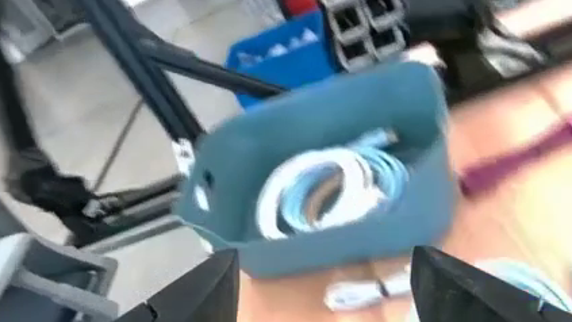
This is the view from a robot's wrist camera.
So how far away from us is the point at (149, 169) in this picture? In centimetres, please. Number only. 286.7
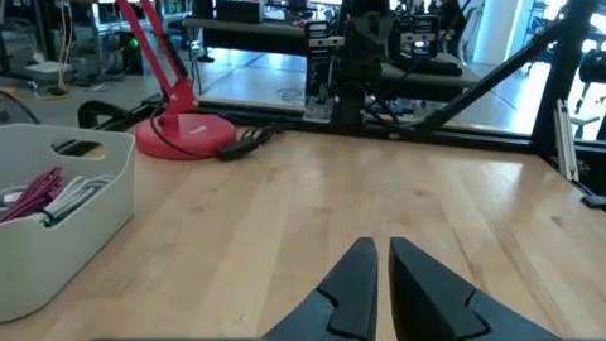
So how far away from us is the point at (51, 110) in this picture? In centimetres, please. Number only. 335.7
